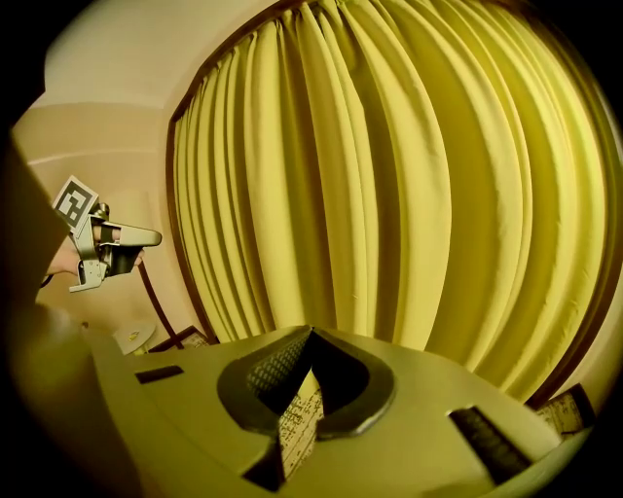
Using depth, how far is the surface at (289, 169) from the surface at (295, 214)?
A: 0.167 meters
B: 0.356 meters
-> A
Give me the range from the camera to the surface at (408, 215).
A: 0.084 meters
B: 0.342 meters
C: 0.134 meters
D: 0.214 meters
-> B
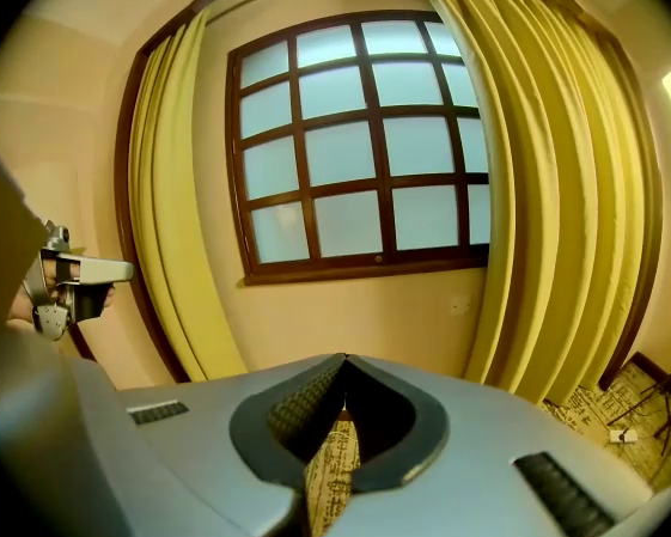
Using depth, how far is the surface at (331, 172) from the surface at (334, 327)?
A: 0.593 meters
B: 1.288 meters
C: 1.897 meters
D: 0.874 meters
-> A
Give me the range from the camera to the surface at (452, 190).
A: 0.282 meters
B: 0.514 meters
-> B
